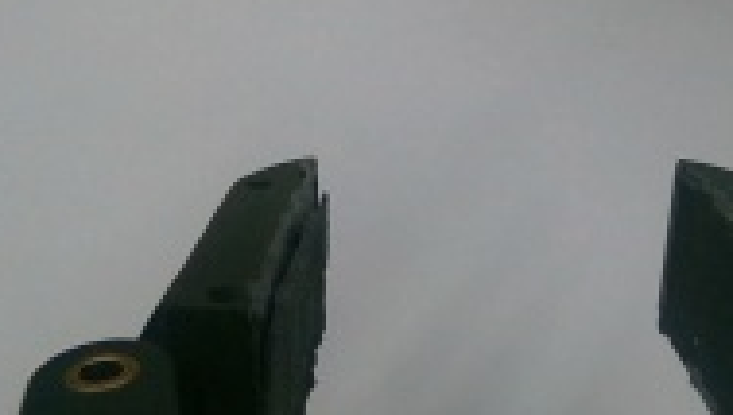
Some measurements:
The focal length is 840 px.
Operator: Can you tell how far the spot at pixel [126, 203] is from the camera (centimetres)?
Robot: Approximately 21.0cm.
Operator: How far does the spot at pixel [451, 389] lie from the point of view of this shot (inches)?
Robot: Approximately 7.2in.
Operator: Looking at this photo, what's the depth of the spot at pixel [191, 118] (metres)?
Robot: Approximately 0.226m.
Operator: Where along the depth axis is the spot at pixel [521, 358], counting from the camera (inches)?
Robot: Approximately 7.4in.
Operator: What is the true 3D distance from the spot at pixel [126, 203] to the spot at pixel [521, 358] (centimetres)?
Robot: Approximately 10.2cm.
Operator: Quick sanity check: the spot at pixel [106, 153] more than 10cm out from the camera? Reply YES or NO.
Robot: YES.
